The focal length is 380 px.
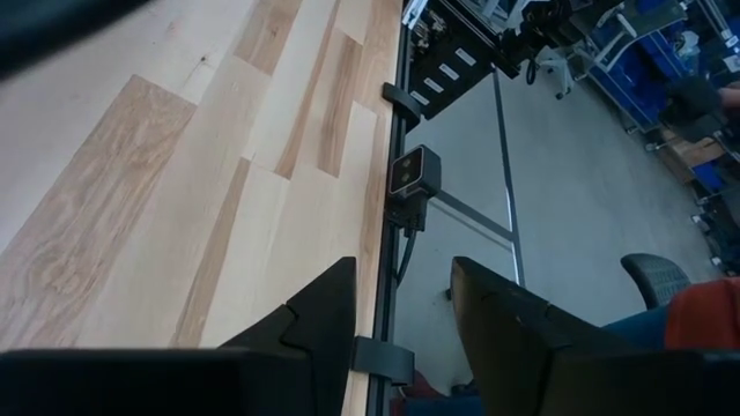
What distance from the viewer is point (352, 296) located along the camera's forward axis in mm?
90

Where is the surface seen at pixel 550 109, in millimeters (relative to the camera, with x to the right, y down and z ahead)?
(1547, -895, 3236)

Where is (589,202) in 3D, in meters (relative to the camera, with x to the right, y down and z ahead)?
(1.648, -0.071, 2.836)

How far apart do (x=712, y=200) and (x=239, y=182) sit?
17.071 feet

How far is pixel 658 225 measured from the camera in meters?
3.603

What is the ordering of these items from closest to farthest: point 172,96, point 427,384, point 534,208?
point 172,96 < point 427,384 < point 534,208

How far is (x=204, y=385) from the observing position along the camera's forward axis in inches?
1.39

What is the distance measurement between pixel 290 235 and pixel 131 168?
0.117m

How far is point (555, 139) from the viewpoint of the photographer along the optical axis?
9.794ft

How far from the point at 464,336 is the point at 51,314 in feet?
0.696

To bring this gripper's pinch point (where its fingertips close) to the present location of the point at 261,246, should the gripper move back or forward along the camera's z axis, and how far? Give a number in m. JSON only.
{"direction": "forward", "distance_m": 0.167}

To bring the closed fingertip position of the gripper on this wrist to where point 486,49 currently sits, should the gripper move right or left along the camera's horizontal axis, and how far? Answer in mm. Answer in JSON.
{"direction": "right", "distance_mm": 207}

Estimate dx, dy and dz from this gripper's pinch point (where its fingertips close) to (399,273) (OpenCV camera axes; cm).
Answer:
(1.5, 3.8, 24.0)

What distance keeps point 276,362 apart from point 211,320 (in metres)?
0.217

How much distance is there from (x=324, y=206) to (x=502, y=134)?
7.781ft

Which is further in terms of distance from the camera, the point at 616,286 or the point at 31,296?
the point at 616,286

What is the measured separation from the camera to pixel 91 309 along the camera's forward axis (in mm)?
201

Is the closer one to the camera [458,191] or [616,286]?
[458,191]

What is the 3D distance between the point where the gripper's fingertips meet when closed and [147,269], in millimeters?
187

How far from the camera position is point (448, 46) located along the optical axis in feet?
2.336

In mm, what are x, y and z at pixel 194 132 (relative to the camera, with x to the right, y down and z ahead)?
(-135, -60, 281)

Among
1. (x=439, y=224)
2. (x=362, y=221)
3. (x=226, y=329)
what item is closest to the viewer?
(x=226, y=329)

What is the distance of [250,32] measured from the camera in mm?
362

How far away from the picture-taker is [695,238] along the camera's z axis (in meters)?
4.202

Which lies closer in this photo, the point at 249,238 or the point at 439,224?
the point at 249,238

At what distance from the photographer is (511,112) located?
2.699 meters

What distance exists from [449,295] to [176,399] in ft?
5.185
